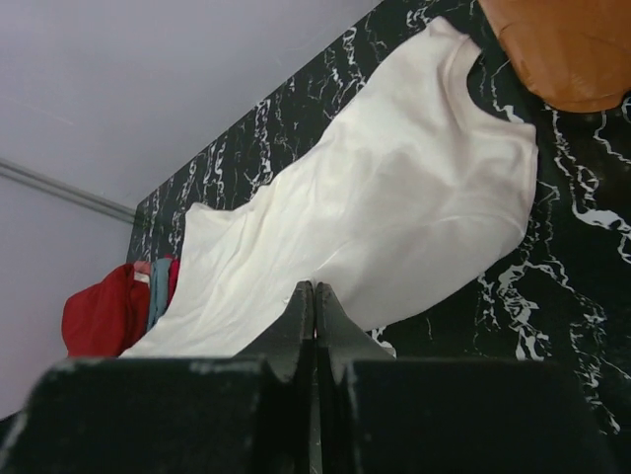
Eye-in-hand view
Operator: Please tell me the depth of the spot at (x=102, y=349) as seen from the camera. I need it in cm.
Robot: 66 cm
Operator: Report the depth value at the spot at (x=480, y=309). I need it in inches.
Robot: 14 in
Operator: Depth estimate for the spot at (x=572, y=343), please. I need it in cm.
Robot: 29 cm
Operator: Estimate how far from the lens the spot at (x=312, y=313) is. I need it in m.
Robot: 0.11 m
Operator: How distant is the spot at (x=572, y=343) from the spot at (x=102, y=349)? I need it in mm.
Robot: 681 mm
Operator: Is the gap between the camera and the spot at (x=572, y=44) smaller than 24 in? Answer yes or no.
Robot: yes
